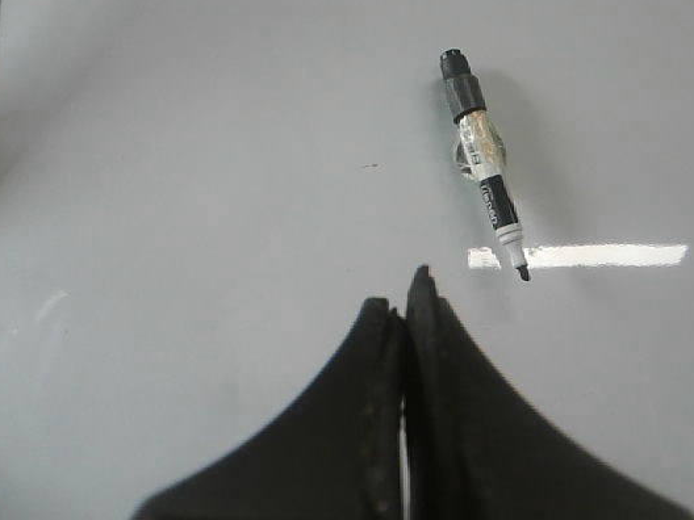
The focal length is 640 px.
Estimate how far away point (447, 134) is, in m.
0.382
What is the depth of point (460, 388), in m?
0.087
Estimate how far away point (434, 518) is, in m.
0.079
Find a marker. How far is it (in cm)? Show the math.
Position in the image: (486, 167)
Edges: (461, 170), (506, 161)
Size in pixels = √((506 - 461)² + (170 - 161)²) = 46 px
Actual size ≈ 2.6 cm
Distance from the camera = focal length × actual size / size in pixels = 640 × 2.6 / 46 = 36.2 cm
